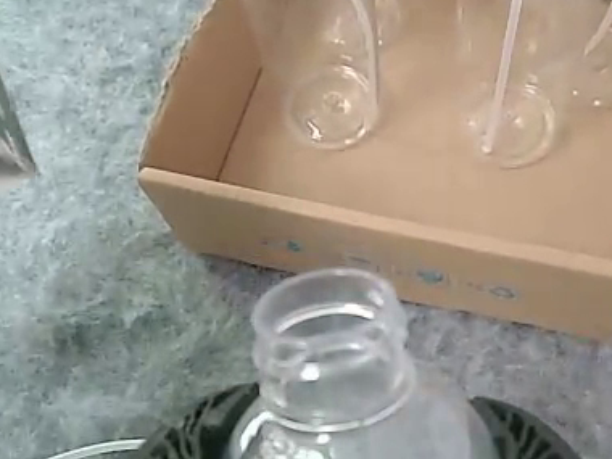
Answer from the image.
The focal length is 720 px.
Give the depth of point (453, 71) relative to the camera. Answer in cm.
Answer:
Looks like 30.2 cm.
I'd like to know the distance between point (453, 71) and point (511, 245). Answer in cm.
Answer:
Around 12.1 cm.
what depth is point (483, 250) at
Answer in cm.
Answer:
About 20.4 cm from the camera.
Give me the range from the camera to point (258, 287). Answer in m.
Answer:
The camera is 0.270 m from point (258, 287).
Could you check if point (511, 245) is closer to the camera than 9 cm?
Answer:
no
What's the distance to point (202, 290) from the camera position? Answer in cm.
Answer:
The depth is 27.4 cm.
